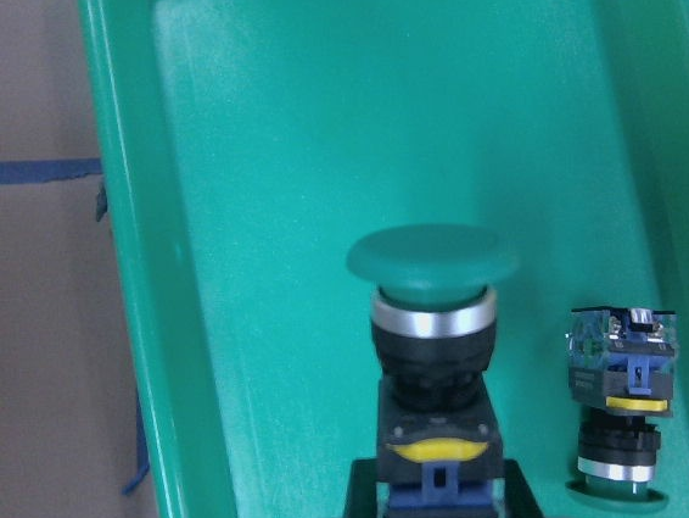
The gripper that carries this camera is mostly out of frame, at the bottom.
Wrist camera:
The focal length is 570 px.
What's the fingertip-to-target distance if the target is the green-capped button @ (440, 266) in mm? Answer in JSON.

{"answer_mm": 75}

